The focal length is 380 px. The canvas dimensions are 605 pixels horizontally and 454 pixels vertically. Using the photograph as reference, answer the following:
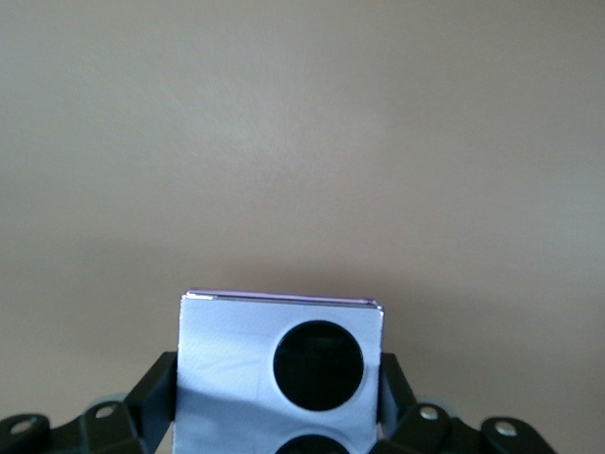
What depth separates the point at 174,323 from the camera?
30.0 cm

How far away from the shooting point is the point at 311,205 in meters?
0.29

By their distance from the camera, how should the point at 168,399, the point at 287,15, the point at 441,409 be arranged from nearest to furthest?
1. the point at 441,409
2. the point at 168,399
3. the point at 287,15

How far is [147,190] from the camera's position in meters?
0.29

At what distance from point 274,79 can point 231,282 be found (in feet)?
0.52

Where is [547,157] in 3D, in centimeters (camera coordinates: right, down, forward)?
(19.0, -5.4, 28.8)

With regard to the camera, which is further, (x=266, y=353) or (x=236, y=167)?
(x=236, y=167)

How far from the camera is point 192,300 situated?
14.0cm

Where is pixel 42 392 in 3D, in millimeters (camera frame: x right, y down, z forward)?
(-211, 135, 305)

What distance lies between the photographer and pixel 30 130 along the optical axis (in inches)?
11.50

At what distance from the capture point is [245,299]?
0.461 ft

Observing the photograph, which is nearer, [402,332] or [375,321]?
[375,321]

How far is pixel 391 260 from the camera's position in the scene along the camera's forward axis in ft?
0.97

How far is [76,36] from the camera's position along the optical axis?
287mm

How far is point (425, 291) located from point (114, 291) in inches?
9.70

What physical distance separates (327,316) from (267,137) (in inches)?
7.31

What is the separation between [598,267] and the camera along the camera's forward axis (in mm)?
294

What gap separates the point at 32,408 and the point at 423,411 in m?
0.34

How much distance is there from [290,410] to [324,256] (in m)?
0.17

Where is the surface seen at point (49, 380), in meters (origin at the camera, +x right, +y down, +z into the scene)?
(-0.205, 0.124, 0.304)

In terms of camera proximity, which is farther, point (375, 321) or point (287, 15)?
point (287, 15)

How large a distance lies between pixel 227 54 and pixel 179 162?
0.09m

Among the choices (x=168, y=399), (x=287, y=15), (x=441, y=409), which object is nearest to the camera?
(x=441, y=409)
